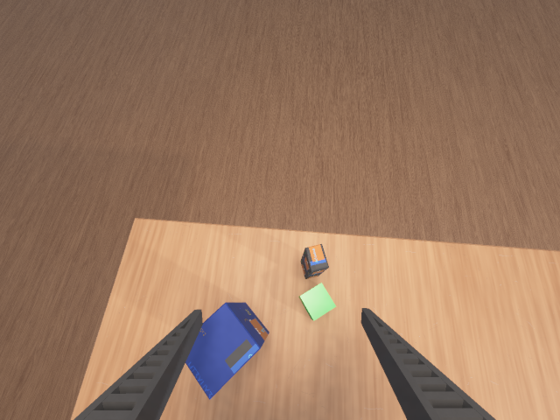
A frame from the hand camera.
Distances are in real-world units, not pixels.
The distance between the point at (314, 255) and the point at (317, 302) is 0.068 m.
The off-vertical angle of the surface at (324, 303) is 90°.
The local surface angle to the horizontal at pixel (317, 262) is 0°.
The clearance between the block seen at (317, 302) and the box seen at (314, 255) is 0.009 m.
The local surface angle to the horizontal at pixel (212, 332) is 0°.
